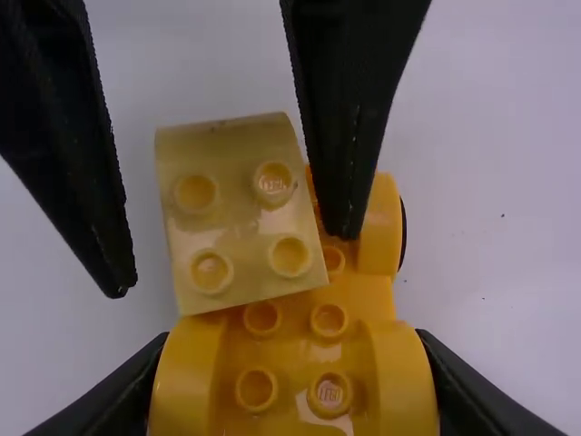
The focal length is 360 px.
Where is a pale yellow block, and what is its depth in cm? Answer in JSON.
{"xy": [231, 238], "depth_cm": 7.6}
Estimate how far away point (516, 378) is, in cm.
9.8
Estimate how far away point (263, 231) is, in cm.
7.7
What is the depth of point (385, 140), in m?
0.149
